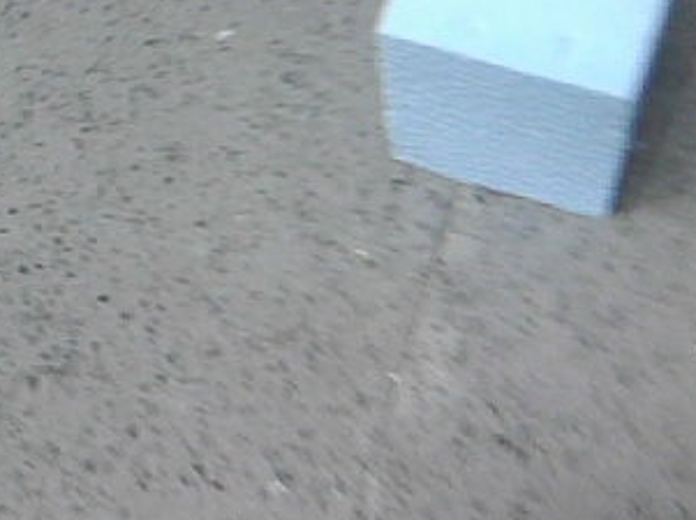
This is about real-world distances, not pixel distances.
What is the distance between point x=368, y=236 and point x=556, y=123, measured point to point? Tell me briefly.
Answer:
~6.3 cm
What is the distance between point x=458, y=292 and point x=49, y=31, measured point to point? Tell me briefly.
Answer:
~14.6 cm
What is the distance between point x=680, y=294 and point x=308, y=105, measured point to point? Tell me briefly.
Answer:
~11.5 cm
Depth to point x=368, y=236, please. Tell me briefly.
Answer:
30.5 cm from the camera.
